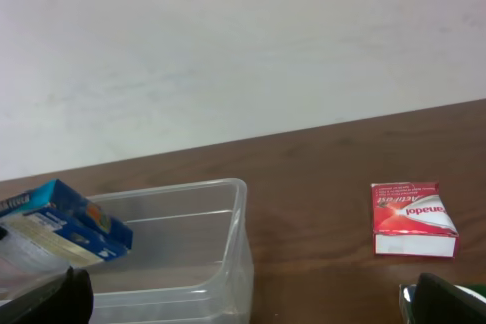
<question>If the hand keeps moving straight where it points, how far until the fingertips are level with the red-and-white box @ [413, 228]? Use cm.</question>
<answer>Roughly 17.8 centimetres.</answer>
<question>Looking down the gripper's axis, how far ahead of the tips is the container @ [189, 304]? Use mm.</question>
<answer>Roughly 71 millimetres.</answer>
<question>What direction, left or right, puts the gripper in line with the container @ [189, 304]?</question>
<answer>Left.</answer>
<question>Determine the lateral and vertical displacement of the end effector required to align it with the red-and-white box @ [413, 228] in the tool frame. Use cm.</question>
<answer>Right 14.6 centimetres, down 9.2 centimetres.</answer>
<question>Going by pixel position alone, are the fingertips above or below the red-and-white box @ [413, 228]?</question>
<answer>Below.</answer>
